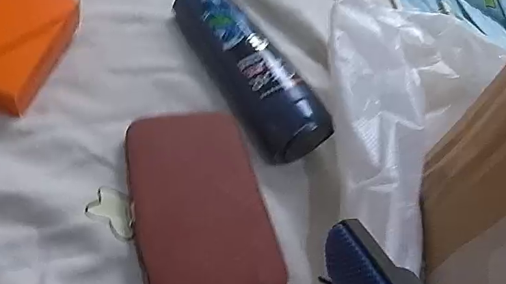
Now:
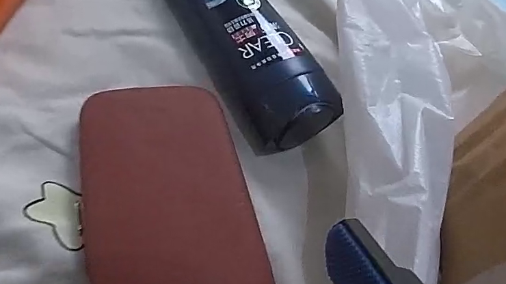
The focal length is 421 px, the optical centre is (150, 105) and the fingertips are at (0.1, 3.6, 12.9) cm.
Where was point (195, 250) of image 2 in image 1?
[221, 238]
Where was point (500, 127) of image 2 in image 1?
[467, 134]
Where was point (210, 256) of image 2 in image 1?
[233, 242]
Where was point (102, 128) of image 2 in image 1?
[143, 146]
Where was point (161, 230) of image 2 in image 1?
[195, 223]
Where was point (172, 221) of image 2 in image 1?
[203, 216]
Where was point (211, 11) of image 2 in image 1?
[226, 52]
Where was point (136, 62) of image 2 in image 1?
[167, 94]
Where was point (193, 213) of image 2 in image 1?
[219, 210]
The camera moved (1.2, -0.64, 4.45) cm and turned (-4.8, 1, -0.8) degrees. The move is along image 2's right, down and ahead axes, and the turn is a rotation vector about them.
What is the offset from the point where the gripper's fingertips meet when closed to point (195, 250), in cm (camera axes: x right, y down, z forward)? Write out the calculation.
In image 1: (221, 238)
Lens distortion: small
With the camera's turn undone = (221, 238) rotated by (4.8, -1, 0.8) degrees = (210, 201)
Shift in y = 201 - 250 = -49 px
Pixels from centre = 201 - 105 = 96 px
Depth = (focal length × move down - pixels from centre × move ahead) / shift = (421 × (-0.64) - 96 × 4.45) / (-49) = (-269.44 - 427.2) / (-49) = -696.64 / (-49) = 14.2 cm
Right of the camera ≈ 1.6 cm
Down from the camera ≈ 5.2 cm
From the fingertips = (right, down, depth) - fingertips = (1.6, 5.2, 14.2) - (0.1, 3.6, 12.9) = (1.5, 1.6, 1.3) cm
Would closing now pinch that exact spot? maybe
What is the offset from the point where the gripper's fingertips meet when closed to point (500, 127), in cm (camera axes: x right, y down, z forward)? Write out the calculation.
In image 1: (467, 134)
Lens distortion: too large to triangulate
Estimated depth ≈ 13.7 cm
Right of the camera ≈ 15.4 cm
Down from the camera ≈ 1.0 cm
From the fingertips = (right, down, depth) - fingertips = (15.4, 1.0, 13.7) - (0.1, 3.6, 12.9) = (15.3, -2.6, 0.8) cm
Would closing now pinch that exact spot? no
